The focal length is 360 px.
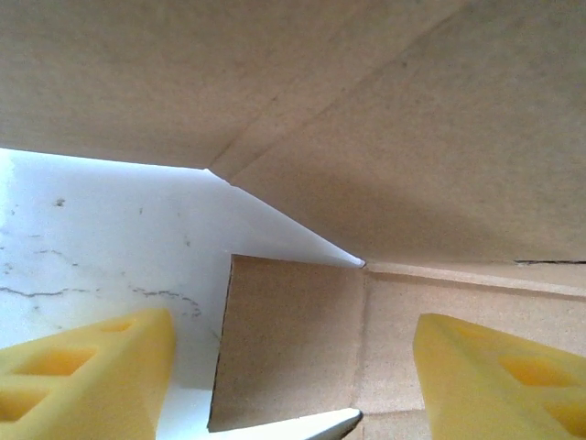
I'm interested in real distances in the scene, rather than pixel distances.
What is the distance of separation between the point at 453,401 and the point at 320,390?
0.05m

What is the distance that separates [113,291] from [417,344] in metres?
0.08

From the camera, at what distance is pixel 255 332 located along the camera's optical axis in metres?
0.10

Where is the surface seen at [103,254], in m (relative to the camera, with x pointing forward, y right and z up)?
(0.088, -0.047, -0.009)

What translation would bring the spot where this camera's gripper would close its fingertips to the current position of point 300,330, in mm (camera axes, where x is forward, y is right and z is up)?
(12, 2, -4)

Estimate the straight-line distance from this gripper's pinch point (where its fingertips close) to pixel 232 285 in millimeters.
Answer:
21

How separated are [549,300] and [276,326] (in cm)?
12.9

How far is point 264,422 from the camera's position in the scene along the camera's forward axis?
0.10 meters

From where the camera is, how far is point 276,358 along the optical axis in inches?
4.10

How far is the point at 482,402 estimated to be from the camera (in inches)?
2.46

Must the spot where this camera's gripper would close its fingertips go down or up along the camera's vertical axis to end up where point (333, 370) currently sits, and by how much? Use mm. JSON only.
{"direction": "down", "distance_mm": 18}

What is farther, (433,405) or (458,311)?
(458,311)

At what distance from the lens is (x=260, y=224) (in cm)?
10.5

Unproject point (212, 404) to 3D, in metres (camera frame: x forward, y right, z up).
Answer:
(0.096, -0.021, -0.050)

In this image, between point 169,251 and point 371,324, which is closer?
point 169,251

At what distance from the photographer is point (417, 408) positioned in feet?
0.41

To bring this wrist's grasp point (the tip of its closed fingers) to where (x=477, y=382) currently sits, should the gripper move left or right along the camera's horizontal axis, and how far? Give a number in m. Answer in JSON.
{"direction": "right", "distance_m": 0.033}

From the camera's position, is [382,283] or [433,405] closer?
[433,405]

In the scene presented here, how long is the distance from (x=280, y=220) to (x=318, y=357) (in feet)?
0.14

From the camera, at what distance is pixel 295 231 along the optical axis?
10.9 cm

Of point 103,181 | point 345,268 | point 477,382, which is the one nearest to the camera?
point 477,382

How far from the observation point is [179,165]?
0.09m

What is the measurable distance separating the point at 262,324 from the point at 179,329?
2.3 centimetres

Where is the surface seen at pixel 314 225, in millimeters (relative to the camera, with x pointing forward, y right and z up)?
(101, 6, -2)

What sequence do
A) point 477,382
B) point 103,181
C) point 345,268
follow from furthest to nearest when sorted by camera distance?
point 345,268 > point 103,181 > point 477,382

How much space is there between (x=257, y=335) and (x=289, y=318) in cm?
1.1

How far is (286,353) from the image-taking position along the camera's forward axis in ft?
0.35
